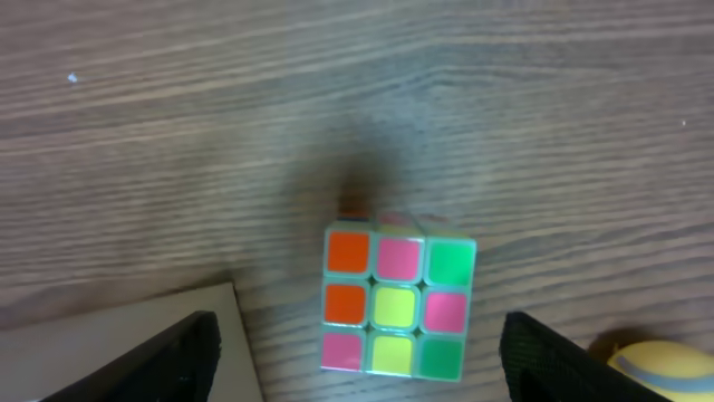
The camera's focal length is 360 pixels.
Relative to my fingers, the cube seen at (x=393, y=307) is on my right.
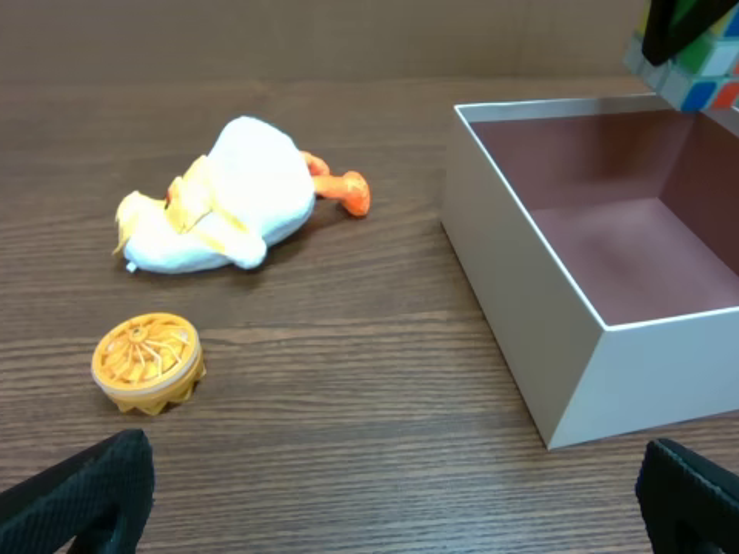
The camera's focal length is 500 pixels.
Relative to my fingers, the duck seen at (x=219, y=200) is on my left.
